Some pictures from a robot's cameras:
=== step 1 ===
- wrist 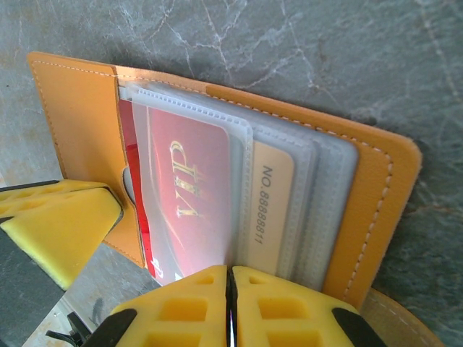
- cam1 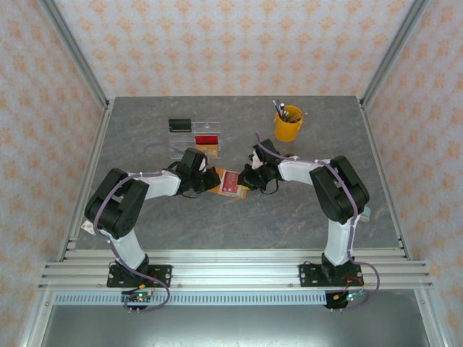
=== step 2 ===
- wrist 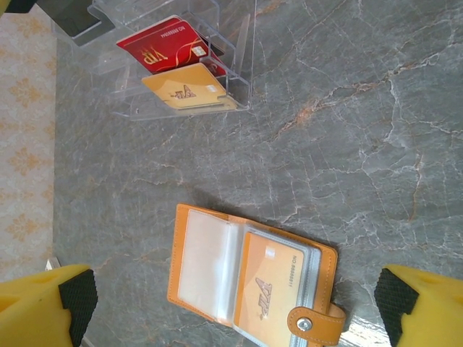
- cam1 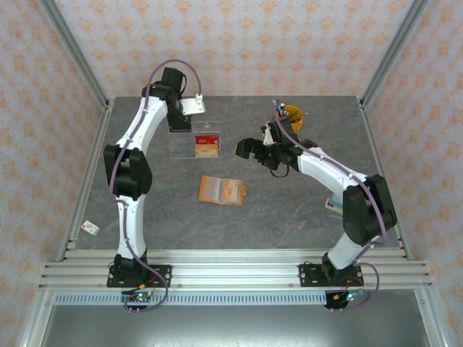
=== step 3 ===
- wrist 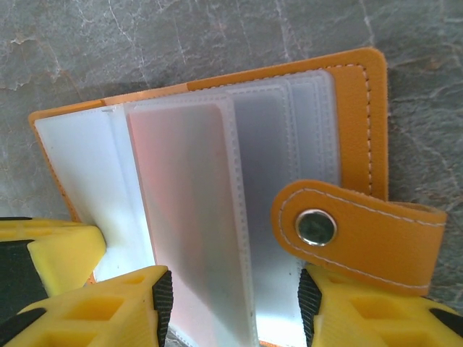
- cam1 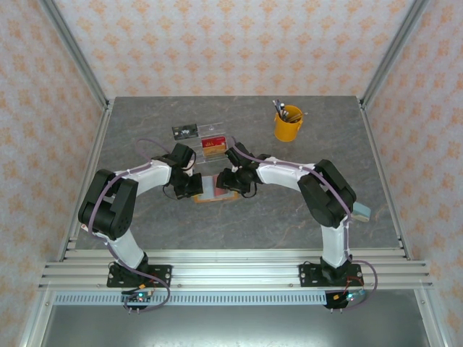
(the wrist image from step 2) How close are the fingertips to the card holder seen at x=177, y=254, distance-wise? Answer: roughly 19.6 centimetres
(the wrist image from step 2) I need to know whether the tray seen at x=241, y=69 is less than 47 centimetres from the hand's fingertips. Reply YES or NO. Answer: YES
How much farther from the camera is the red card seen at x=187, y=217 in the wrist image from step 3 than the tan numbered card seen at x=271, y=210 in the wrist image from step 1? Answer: 3.2 centimetres
